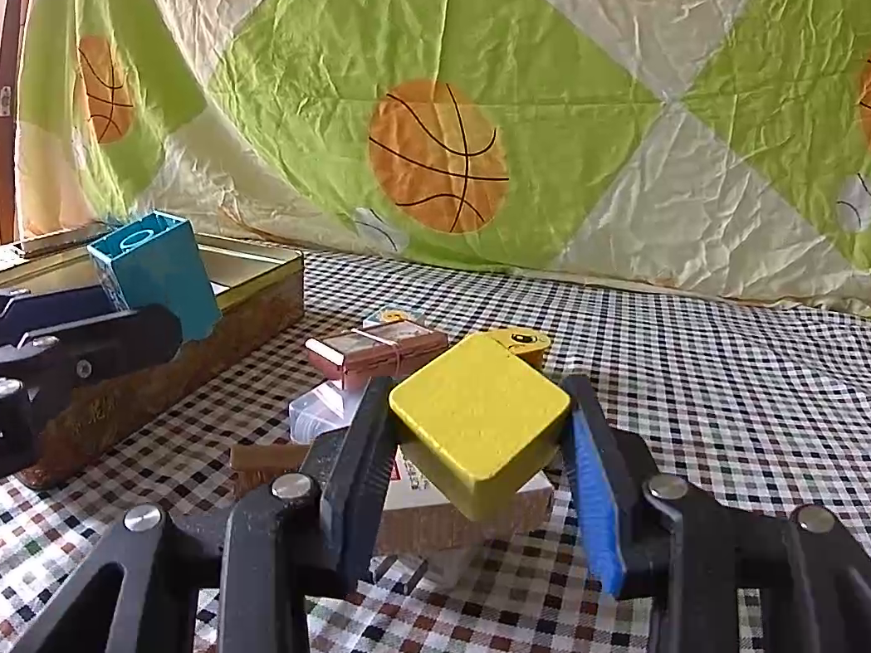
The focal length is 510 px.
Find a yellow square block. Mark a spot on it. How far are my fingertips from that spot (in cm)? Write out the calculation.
Where the fingertips would meet: at (479, 397), depth ≈ 12.9 cm
Yellow square block: at (485, 417), depth ≈ 10.0 cm
Ahead = object depth − fingertip depth = 10.0 − 12.9 = -2.9 cm
Right of the fingertips ≈ 0.1 cm
Down from the fingertips ≈ -0.4 cm
Straight-line distance = √(ahead² + right² + down²) = √((-2.9)² + 0.1² + (-0.4)²) = 2.9 cm
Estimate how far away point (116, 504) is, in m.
0.164
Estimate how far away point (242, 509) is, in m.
0.068
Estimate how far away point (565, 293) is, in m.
0.536
